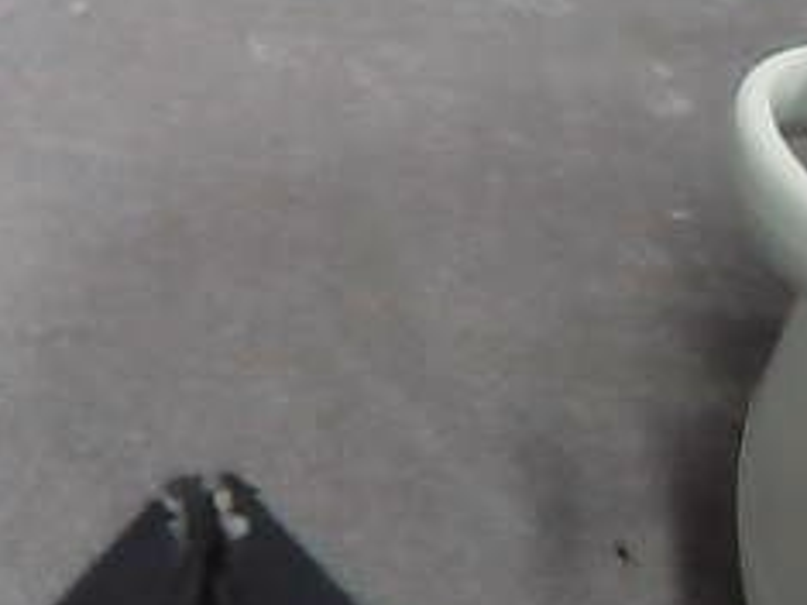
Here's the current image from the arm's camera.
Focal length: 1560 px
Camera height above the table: 0.22 m
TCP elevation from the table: 0.12 m
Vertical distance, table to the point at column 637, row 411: 0.00 m
